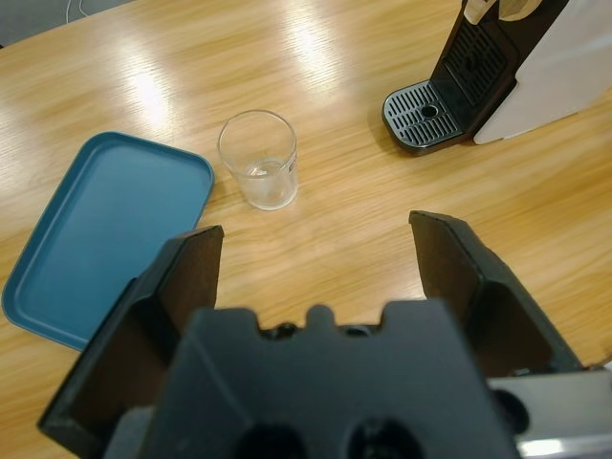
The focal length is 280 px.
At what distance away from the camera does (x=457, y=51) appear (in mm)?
289

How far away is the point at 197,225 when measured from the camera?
328 millimetres

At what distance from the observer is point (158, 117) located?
364mm

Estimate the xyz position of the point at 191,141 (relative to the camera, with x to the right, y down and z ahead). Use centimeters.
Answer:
(-15.1, -13.4, 35.5)

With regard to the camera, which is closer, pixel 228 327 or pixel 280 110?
pixel 228 327

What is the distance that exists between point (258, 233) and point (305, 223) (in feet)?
0.181

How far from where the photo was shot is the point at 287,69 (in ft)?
1.261

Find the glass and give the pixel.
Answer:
(258, 172)

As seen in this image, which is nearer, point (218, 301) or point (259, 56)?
point (218, 301)

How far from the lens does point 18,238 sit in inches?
12.69

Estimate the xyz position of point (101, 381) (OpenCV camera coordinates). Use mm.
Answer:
(-46, 29, 61)

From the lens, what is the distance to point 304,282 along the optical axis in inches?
12.21

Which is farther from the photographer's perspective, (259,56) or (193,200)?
(259,56)

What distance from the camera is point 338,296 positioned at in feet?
1.005

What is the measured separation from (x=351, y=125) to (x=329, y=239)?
0.507 ft

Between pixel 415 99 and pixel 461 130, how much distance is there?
65mm

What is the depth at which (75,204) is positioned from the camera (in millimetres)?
332

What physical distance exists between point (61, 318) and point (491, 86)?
19.54 inches
